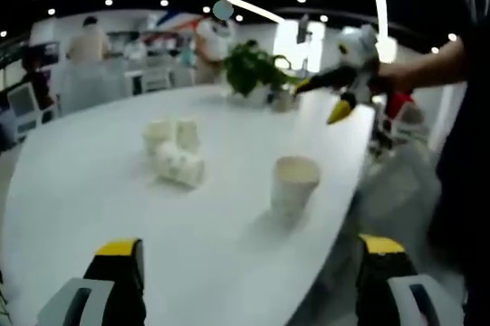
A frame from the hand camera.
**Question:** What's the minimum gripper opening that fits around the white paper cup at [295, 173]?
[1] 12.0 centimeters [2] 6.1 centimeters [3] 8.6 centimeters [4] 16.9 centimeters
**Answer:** 2

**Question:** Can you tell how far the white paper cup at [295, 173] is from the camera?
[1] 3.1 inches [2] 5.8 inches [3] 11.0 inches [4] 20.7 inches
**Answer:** 3

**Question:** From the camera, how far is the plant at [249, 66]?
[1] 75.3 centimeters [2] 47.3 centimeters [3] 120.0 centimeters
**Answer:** 1

